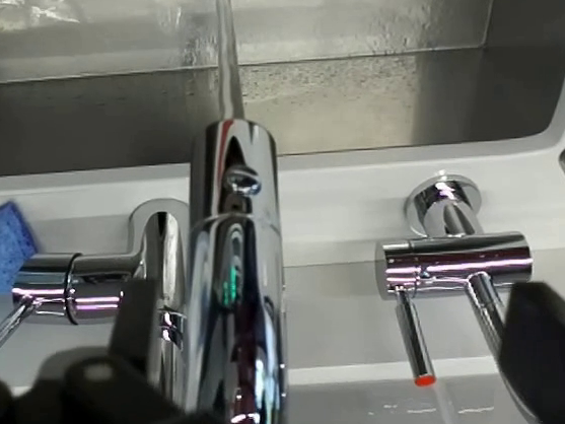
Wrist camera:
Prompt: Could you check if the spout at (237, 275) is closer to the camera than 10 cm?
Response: No

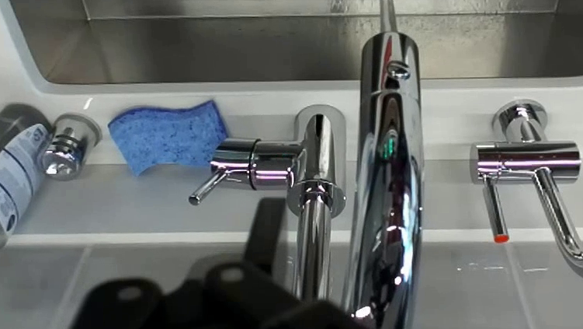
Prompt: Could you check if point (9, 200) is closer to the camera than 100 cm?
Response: Yes

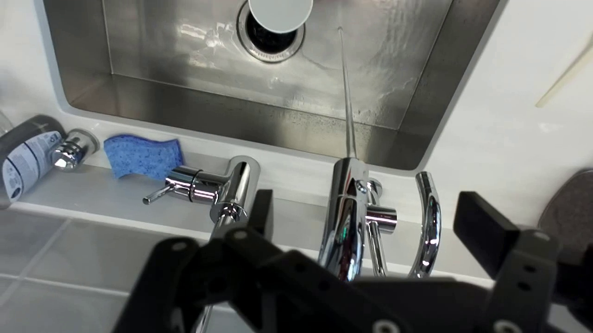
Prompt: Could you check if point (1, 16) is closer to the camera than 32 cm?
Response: No

